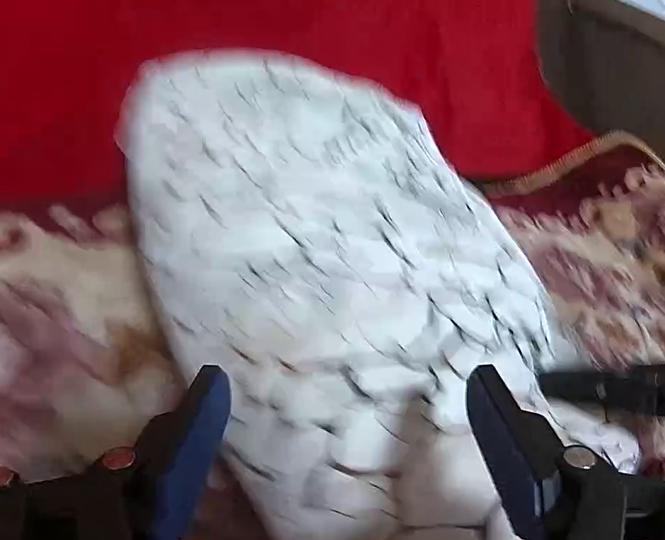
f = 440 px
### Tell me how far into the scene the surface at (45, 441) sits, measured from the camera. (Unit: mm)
175 mm

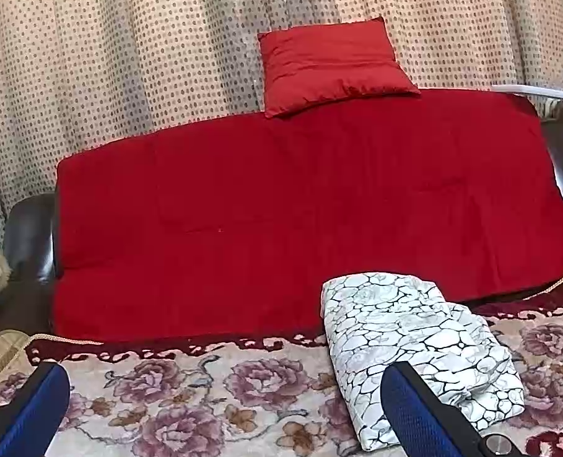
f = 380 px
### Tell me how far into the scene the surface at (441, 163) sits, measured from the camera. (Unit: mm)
846 mm

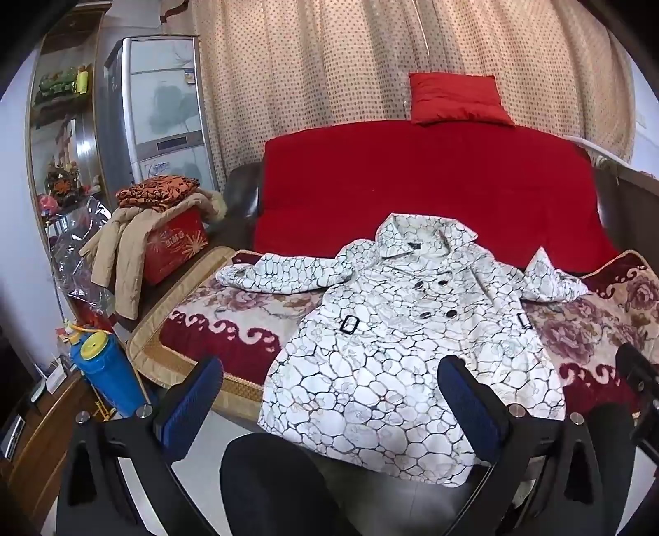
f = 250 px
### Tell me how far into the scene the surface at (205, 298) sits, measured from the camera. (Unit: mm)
689 mm

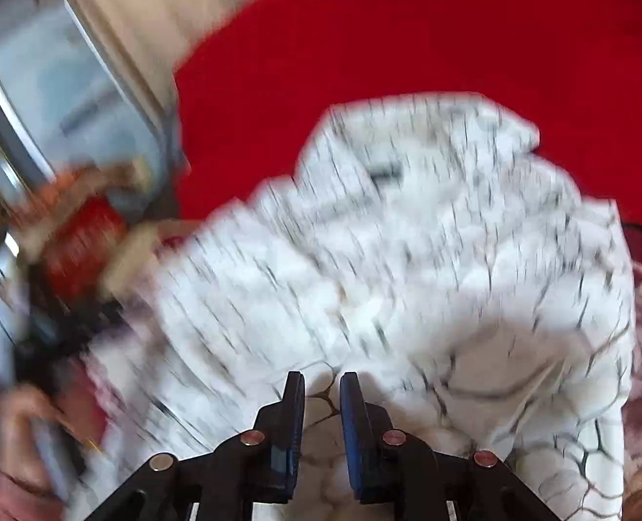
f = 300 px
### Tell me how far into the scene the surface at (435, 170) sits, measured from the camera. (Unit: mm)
294 mm

